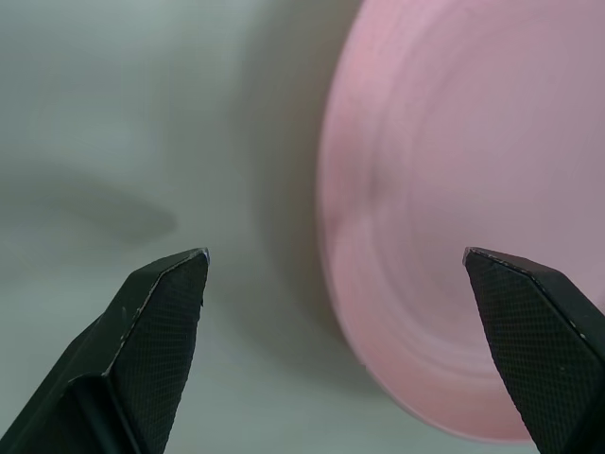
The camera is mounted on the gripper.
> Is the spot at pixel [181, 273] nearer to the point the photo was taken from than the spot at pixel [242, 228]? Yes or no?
Yes
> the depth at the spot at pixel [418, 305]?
0.141 m
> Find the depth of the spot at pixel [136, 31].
0.100 m
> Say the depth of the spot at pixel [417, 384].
0.141 m
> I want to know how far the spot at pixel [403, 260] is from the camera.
0.136 m
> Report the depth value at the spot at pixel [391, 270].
0.135 m
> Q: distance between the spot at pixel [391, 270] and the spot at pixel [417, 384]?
0.046 m
